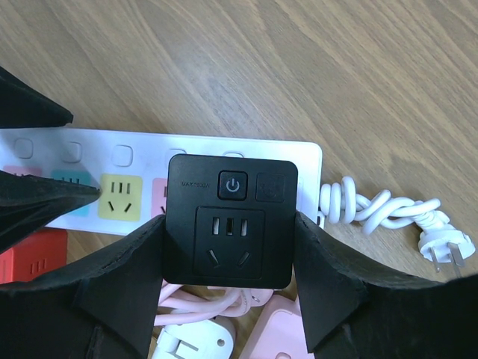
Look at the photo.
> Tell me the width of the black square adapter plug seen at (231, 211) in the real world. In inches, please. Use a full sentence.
The breadth of the black square adapter plug seen at (231, 211) is about 2.3 inches.
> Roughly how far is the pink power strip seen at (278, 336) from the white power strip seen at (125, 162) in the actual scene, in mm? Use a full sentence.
The Euclidean distance from the pink power strip seen at (278, 336) to the white power strip seen at (125, 162) measures 167 millimeters.
